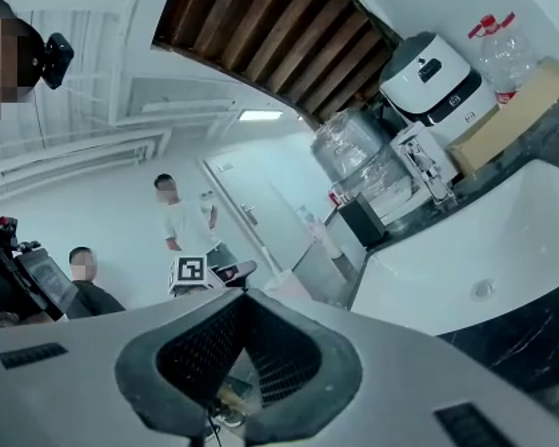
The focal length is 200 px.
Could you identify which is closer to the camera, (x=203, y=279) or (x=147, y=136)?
(x=203, y=279)

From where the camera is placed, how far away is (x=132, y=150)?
5.772 ft

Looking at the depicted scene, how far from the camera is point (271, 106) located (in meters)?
3.558

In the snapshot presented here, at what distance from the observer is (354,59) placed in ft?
5.350

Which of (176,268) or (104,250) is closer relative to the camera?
(176,268)

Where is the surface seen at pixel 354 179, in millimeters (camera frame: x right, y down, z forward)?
(570, -317, 1471)

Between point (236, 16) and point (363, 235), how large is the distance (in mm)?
1884

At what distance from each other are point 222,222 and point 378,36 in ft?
8.871

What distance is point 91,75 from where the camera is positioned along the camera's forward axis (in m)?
0.805

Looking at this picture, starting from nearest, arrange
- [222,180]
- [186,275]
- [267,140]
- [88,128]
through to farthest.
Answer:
1. [186,275]
2. [88,128]
3. [222,180]
4. [267,140]

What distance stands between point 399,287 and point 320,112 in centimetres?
237.6

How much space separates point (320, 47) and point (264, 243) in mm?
2369

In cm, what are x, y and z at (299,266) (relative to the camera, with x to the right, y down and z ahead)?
(27.4, 57.6, 274.5)

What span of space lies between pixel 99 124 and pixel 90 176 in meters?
0.567

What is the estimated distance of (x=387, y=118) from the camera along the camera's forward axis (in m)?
1.775

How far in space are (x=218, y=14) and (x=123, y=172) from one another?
1.889m

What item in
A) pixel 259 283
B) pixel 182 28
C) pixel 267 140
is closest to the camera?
pixel 182 28

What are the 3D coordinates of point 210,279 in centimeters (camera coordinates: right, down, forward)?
(-13.1, 11.3, 37.4)

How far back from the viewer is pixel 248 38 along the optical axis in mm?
1245

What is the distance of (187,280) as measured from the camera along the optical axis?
1.156 ft

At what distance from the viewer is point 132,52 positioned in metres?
0.886

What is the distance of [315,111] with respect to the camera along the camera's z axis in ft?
7.139

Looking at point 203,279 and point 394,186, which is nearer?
point 203,279
